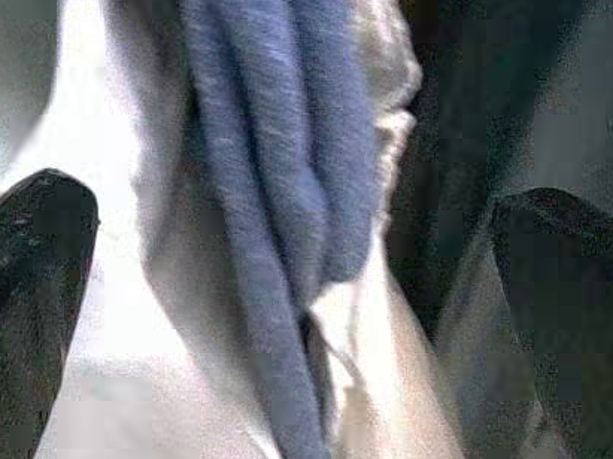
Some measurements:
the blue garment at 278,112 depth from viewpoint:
113 mm
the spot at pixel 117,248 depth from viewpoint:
119 mm
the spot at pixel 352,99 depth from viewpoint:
122 mm
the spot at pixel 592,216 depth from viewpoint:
89 mm
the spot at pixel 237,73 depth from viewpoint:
112 mm
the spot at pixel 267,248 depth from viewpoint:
129 mm
